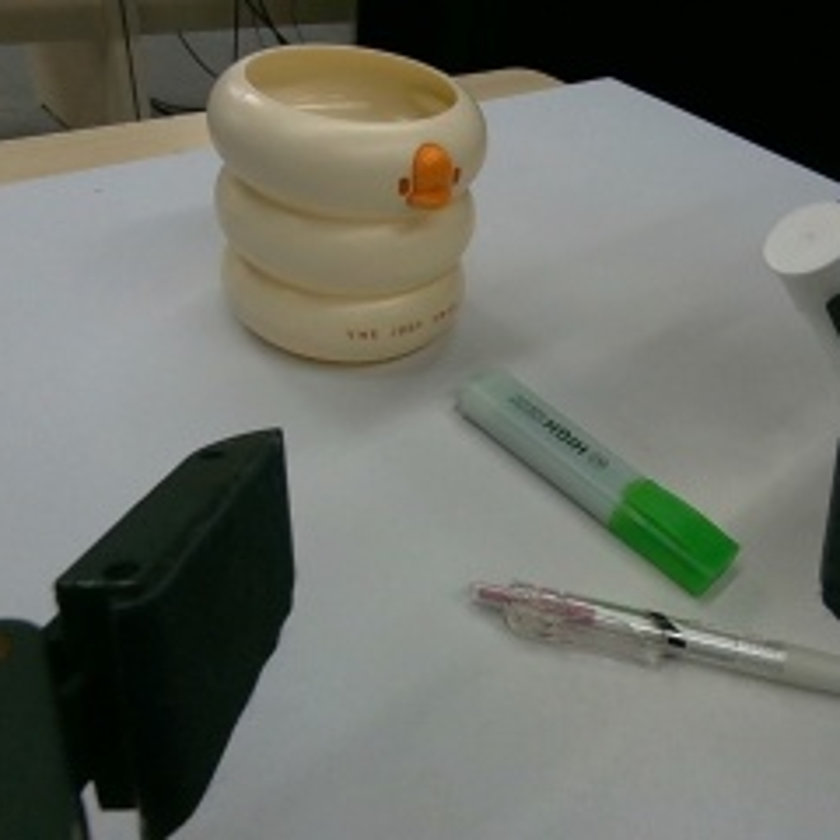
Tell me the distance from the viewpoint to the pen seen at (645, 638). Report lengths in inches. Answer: The pen seen at (645, 638) sits about 9.1 in away.
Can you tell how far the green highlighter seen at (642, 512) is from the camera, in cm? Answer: Roughly 26.0 cm from the viewpoint.
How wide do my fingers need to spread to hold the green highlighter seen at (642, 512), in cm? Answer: Probably around 2.2 cm.
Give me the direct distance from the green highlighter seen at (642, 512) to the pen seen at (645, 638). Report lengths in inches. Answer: My estimate is 1.8 in.
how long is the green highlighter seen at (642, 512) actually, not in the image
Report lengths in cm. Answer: My estimate is 11.5 cm.
